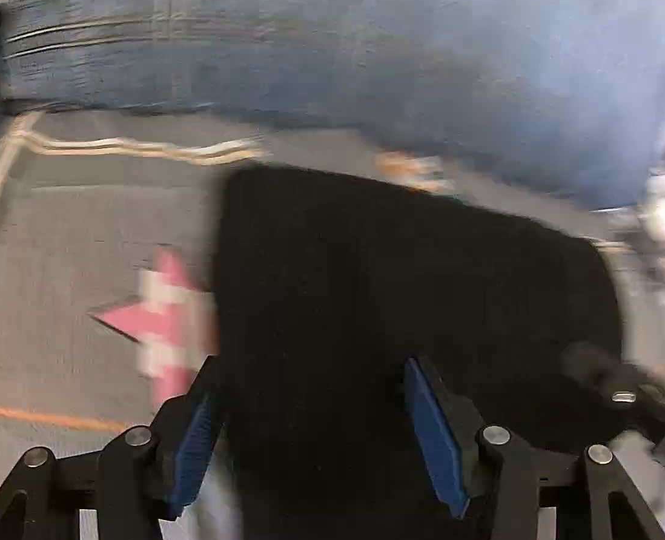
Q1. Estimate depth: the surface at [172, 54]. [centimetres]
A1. 24.3 cm

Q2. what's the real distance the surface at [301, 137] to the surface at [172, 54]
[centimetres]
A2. 13.5 cm

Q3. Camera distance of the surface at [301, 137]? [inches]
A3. 12.4 in

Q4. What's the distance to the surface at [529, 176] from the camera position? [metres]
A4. 0.447 m

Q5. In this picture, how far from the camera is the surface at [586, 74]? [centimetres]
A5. 33.5 cm

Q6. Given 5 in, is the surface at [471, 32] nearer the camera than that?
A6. No

